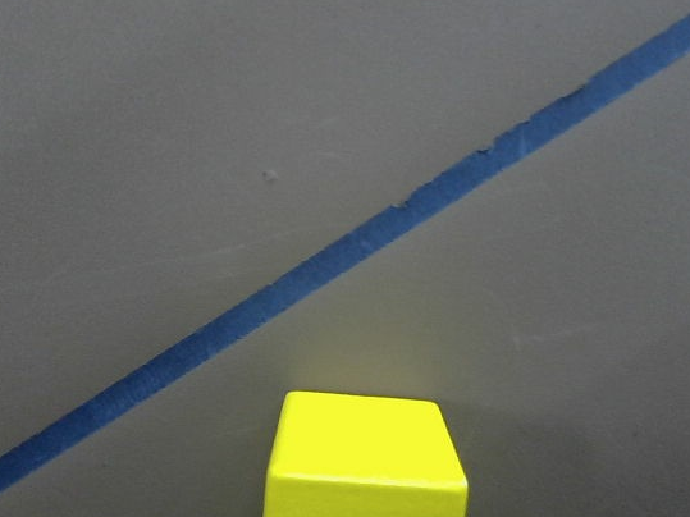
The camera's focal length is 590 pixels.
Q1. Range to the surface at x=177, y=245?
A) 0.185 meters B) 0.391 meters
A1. A

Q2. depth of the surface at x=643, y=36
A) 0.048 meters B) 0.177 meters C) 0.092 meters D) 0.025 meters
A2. B

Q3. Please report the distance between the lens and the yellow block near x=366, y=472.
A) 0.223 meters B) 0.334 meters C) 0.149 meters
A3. C

